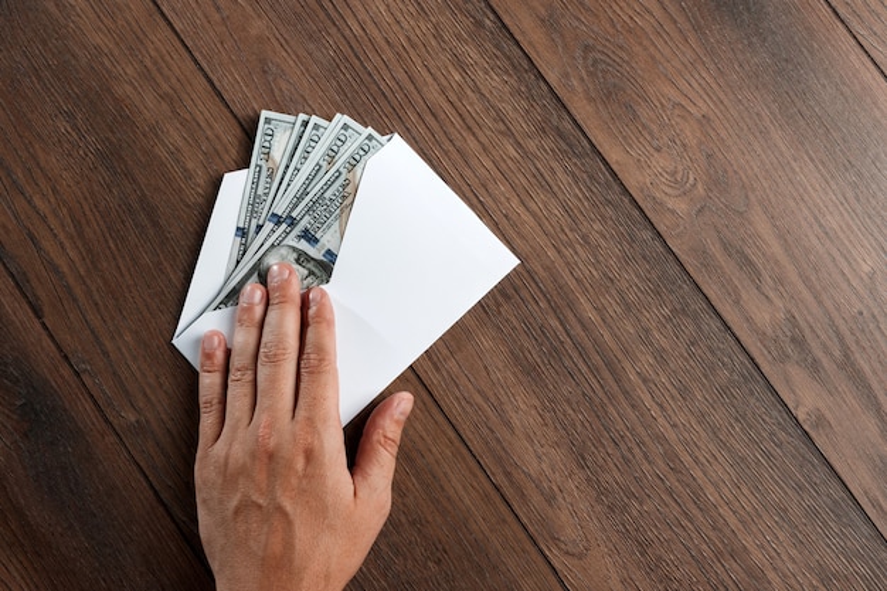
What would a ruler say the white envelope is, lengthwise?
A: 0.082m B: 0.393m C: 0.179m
C
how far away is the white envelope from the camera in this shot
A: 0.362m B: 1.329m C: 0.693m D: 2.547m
C
